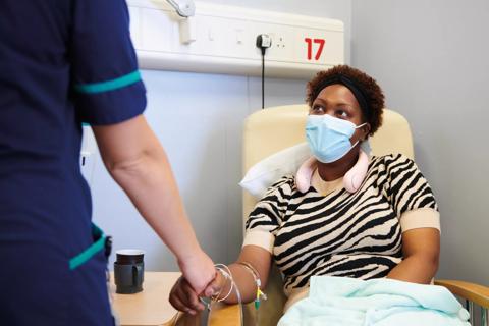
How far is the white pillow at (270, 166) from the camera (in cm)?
186.7
